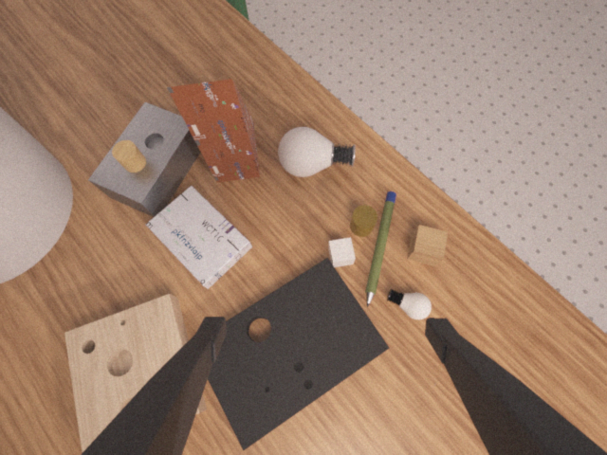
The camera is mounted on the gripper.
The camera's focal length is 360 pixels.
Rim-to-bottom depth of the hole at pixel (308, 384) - 4 mm
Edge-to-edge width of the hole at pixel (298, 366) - 10 mm
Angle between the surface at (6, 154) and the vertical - 2°
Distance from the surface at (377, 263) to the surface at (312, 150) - 141 mm
